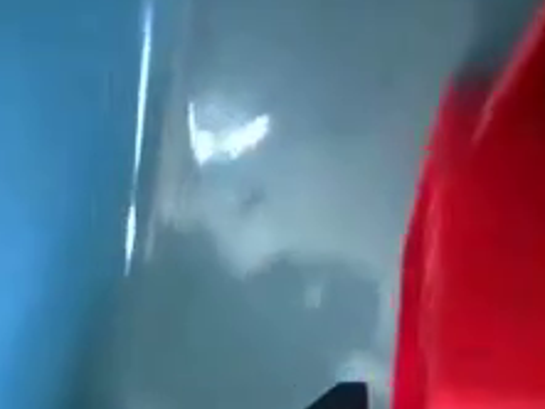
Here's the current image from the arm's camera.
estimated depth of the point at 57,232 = 16.4 cm
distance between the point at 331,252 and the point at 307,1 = 5.3 cm
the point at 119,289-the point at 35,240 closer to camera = the point at 35,240
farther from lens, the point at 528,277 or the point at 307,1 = the point at 307,1
